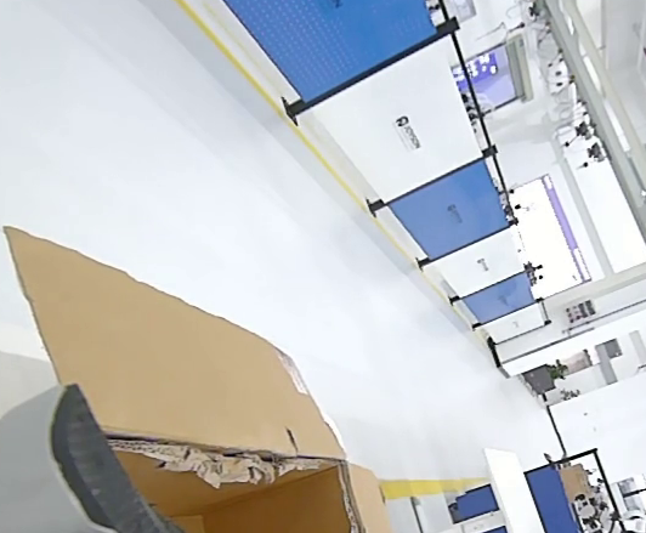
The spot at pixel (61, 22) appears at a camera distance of 2.14 metres.
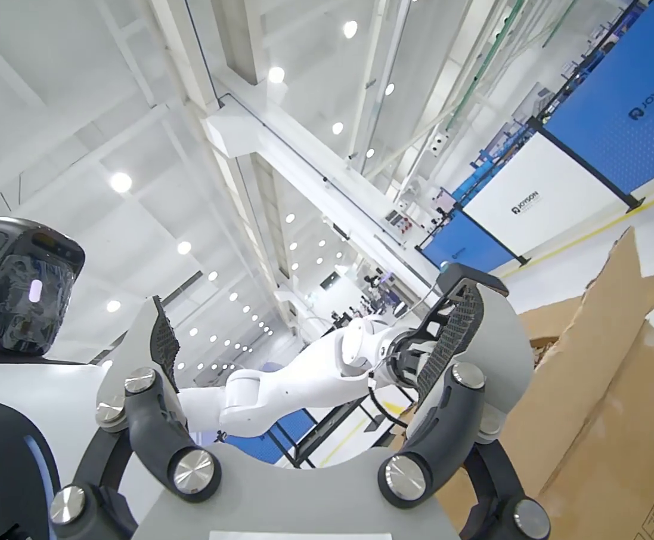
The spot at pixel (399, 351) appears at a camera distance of 0.36 metres.
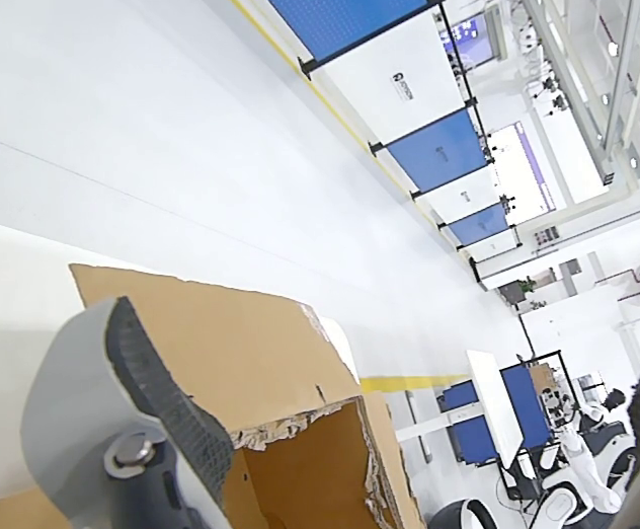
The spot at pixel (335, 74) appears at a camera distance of 4.20 metres.
